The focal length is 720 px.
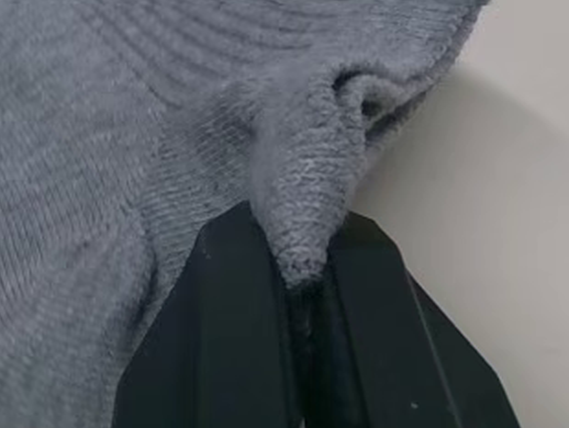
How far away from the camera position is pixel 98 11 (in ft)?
0.403

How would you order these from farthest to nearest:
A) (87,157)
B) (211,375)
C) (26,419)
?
(87,157)
(26,419)
(211,375)

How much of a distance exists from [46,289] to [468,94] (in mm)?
74

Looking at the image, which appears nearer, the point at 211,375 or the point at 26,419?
the point at 211,375

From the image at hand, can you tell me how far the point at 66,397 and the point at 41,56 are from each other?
59mm

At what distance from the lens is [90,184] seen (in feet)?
0.346

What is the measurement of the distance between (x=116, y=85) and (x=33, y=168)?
0.065 feet

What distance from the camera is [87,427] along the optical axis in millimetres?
87

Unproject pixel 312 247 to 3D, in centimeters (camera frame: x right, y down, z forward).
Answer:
(0.3, 0.3, 7.5)

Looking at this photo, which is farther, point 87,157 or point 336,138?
point 87,157

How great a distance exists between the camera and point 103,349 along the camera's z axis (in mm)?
90

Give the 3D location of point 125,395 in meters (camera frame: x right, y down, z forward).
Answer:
(-0.014, 0.016, 0.064)

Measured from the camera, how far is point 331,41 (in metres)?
0.108

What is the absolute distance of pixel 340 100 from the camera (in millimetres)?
86

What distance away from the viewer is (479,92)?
12.2 cm

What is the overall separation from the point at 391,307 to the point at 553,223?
5.4cm

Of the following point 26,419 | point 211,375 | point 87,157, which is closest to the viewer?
point 211,375

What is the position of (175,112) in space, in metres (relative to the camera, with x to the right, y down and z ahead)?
(-0.017, -0.016, 0.111)

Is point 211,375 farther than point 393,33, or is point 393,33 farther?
point 393,33

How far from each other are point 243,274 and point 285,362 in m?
0.011

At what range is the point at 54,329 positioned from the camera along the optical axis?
0.301 ft

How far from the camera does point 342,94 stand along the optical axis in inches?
3.42
